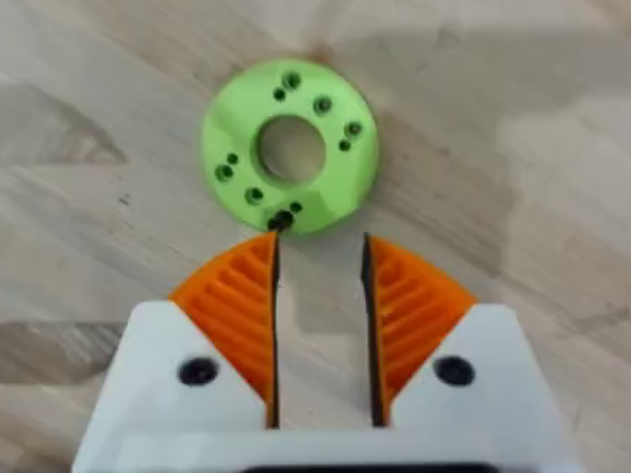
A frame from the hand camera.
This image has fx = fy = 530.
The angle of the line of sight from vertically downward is 17 deg.
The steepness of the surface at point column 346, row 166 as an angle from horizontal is 1 deg.
